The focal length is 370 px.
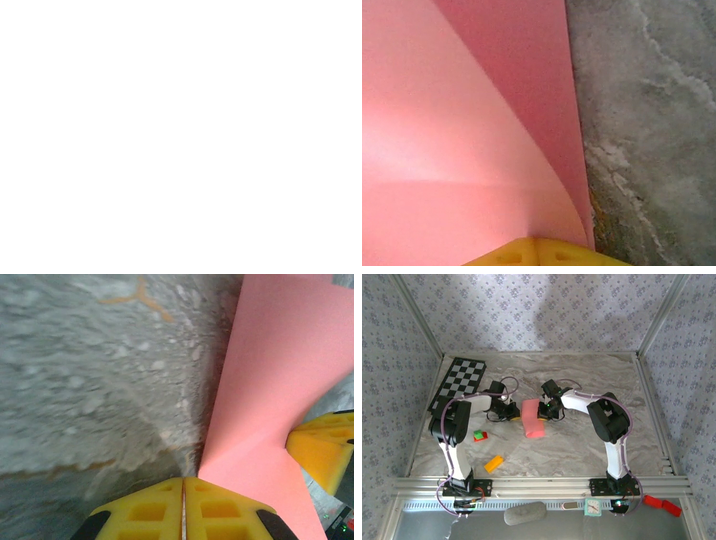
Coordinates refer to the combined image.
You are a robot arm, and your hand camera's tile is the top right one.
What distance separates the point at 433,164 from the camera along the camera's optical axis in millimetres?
97

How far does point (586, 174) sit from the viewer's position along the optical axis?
0.250 feet

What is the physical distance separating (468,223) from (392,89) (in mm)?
40

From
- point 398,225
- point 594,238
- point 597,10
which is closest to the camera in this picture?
point 597,10

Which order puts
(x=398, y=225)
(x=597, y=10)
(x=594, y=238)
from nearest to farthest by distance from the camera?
1. (x=597, y=10)
2. (x=594, y=238)
3. (x=398, y=225)

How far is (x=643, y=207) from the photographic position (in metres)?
0.07

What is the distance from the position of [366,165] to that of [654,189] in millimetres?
87

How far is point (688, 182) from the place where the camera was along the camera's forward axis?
66 mm

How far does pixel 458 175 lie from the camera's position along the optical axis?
9.5cm

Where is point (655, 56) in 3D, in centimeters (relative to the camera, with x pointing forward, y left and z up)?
(6.0, -1.9, 1.2)

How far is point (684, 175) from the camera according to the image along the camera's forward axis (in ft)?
0.22

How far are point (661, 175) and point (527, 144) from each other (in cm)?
2.7

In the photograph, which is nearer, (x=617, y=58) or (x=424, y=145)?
(x=617, y=58)

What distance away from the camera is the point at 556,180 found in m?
0.08

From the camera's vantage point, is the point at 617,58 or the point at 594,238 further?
the point at 594,238

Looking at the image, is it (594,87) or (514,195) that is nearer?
(594,87)

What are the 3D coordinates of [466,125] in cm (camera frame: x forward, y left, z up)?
(8.5, 1.6, 0.2)

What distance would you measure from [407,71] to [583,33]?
4.5 centimetres

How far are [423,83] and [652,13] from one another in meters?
0.05

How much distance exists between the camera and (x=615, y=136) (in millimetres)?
70

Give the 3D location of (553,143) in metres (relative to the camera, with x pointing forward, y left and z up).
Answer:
(0.075, -0.003, -0.002)

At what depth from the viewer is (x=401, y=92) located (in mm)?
91

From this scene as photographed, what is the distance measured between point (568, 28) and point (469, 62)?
2.3 cm
